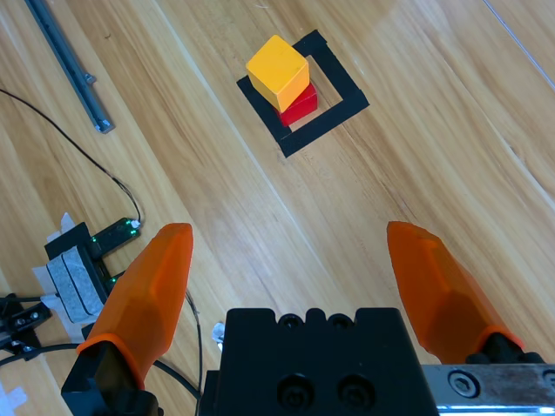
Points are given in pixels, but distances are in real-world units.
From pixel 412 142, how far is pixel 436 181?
0.151 feet

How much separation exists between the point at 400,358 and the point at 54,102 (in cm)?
46.5

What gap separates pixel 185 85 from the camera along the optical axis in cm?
38.2

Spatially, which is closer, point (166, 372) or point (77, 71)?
point (166, 372)

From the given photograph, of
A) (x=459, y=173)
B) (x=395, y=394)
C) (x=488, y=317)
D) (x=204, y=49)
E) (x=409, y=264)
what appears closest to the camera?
(x=395, y=394)

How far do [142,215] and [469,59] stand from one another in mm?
378

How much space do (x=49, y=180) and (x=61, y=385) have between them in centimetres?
22.9

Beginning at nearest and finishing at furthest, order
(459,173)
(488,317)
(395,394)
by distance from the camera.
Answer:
(395,394) < (488,317) < (459,173)

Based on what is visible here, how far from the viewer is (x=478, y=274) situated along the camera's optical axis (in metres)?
0.325

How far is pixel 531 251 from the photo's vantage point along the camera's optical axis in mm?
321

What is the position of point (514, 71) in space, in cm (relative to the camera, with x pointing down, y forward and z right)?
(-13.6, 33.9, 23.6)

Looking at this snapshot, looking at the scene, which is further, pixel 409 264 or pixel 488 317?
pixel 409 264

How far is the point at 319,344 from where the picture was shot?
7.3 cm

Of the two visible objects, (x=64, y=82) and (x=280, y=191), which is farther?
(x=64, y=82)

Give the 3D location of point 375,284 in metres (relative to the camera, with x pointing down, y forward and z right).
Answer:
(0.076, 0.337, 0.098)

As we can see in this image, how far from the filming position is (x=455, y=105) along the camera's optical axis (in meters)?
0.343

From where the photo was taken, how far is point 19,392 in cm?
37.3

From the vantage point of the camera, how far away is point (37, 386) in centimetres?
37.0

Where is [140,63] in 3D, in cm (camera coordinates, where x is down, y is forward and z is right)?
(-16.5, 39.1, -15.7)

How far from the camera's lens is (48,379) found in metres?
0.369

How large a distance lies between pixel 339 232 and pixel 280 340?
27.9 centimetres

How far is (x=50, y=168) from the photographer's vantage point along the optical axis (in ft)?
1.287

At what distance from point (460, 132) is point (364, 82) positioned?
10.9 centimetres
